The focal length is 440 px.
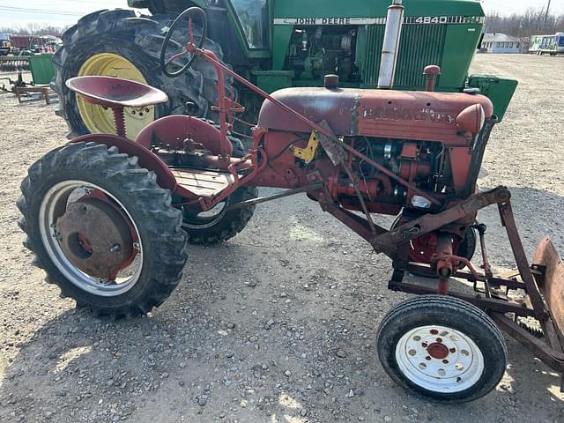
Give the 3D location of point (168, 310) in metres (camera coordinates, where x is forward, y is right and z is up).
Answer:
(2.94, -0.76, -0.67)

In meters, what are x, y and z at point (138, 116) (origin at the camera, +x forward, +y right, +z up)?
(5.23, -1.71, 1.13)

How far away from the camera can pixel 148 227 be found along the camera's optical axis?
2.51m

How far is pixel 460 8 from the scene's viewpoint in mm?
5234

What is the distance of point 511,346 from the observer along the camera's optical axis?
2.66 meters

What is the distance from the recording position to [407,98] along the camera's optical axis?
99.7 inches

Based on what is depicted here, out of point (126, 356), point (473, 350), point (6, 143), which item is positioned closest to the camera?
point (473, 350)

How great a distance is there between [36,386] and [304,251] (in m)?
2.17

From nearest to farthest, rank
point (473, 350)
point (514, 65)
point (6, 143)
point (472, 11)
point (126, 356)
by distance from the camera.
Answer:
1. point (473, 350)
2. point (126, 356)
3. point (472, 11)
4. point (6, 143)
5. point (514, 65)

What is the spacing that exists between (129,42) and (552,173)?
5.58m

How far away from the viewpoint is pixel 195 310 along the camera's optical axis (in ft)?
9.68

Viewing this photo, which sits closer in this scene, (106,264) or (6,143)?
(106,264)

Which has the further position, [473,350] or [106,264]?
[106,264]

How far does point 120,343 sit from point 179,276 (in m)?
0.54

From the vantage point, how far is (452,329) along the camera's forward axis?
2.13 m

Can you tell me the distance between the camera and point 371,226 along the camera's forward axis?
2.69m

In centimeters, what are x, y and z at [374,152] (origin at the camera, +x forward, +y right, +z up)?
(265, 56, 36)

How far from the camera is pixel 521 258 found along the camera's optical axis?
7.79 feet

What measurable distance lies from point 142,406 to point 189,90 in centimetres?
335

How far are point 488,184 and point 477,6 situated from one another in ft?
7.03

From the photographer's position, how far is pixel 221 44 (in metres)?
5.88

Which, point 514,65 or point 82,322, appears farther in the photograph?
point 514,65

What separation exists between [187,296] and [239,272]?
0.49 m
